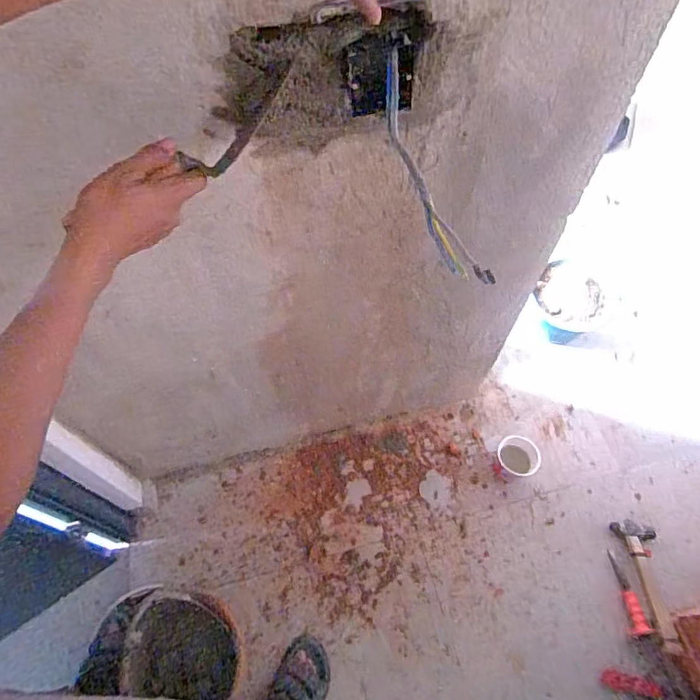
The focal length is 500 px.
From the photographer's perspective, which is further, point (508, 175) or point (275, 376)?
point (275, 376)

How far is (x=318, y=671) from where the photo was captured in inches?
43.37

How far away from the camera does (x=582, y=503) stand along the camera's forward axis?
4.298 ft

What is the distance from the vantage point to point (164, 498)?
130.4 cm

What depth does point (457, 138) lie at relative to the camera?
2.022 feet

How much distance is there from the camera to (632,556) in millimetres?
1216

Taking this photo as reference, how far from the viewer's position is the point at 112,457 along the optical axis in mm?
1102

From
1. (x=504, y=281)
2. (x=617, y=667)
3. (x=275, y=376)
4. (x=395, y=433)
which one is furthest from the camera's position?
(x=395, y=433)

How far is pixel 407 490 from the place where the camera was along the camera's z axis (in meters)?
1.332

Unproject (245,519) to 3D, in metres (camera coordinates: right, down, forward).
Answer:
(-0.271, 0.439, 1.287)

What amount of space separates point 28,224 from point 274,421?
70.0 cm

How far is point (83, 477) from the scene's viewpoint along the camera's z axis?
1.034m

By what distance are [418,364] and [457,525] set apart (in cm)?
46.9

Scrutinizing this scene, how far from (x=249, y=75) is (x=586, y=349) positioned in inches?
51.80

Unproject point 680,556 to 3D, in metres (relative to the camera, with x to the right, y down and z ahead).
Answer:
(0.794, 0.497, 1.195)

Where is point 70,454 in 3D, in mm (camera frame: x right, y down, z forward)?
(-559, 209, 994)

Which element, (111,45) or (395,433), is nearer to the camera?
(111,45)

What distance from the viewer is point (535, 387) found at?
5.005 ft

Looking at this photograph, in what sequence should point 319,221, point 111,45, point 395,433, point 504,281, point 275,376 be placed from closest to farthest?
1. point 111,45
2. point 319,221
3. point 504,281
4. point 275,376
5. point 395,433

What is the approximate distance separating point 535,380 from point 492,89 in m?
1.112

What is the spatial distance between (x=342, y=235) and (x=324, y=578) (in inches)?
35.25

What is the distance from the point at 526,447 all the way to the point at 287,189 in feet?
3.225

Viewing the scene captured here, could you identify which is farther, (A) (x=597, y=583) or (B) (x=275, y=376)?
(A) (x=597, y=583)
